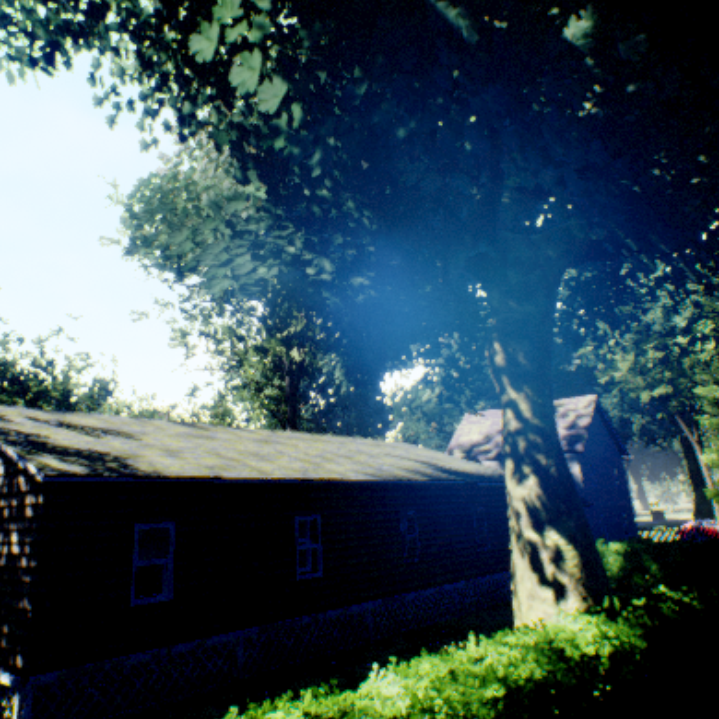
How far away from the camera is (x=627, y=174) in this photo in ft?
36.3

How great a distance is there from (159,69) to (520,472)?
41.5ft

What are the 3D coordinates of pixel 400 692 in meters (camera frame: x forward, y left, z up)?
(7.07, -0.41, -3.61)

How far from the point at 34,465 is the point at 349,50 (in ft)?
29.6

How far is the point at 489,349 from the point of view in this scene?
15843mm

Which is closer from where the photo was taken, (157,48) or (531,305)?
(157,48)

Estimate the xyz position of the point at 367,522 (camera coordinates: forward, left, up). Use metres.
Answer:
(19.31, -0.17, -4.99)

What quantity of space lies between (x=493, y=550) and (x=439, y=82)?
70.3 feet

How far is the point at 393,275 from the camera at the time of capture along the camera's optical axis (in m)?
10.9

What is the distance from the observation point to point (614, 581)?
28187 mm

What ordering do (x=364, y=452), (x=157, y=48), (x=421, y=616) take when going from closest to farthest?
(x=157, y=48)
(x=421, y=616)
(x=364, y=452)

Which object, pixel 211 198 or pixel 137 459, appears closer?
pixel 137 459

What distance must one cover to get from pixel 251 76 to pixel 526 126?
12.1 ft

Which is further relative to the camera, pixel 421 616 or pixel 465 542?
pixel 465 542

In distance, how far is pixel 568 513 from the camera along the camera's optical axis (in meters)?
14.3

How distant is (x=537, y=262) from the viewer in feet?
52.8

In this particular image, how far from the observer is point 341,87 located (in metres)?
10.4

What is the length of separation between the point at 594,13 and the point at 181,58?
8.58 metres

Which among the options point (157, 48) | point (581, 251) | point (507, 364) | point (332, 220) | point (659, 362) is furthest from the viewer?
point (659, 362)

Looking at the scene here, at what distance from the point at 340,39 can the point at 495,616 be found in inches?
790

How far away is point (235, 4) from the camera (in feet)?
21.8

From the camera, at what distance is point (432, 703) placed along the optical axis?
6991 mm

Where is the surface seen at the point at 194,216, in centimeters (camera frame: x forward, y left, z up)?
(1659, 487, 422)
